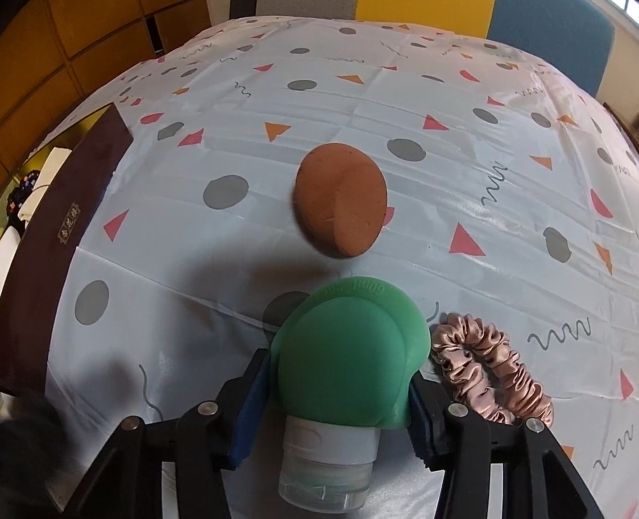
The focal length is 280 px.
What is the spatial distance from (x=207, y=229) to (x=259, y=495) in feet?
0.478

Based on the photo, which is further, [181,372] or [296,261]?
[296,261]

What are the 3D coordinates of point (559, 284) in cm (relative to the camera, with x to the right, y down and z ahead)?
(16.4, 1.2, 13.4)

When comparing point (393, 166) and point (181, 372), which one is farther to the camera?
point (393, 166)

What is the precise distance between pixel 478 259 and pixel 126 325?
20.9 centimetres

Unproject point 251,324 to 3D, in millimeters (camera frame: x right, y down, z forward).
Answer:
(-33, 31, 127)

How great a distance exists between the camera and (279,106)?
22.7cm

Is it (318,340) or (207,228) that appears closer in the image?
(318,340)

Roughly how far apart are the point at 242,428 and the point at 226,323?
6.7cm

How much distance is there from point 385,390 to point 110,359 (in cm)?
14.5

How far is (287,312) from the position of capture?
13.0 centimetres

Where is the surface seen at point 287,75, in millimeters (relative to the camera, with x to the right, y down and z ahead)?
(-40, -221, 274)

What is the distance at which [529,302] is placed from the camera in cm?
13.0

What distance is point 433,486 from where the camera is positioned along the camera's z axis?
85mm

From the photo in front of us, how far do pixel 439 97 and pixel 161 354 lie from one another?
33.9cm

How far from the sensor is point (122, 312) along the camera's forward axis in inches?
5.07

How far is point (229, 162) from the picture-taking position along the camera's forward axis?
0.186m

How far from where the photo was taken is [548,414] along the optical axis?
3.22 inches

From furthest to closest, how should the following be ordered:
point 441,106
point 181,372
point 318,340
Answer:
point 441,106 > point 181,372 > point 318,340

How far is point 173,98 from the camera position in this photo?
269 millimetres

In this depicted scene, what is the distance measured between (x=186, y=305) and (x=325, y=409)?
0.093 meters

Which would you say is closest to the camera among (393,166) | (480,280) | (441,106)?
(480,280)

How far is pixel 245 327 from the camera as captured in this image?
126 millimetres
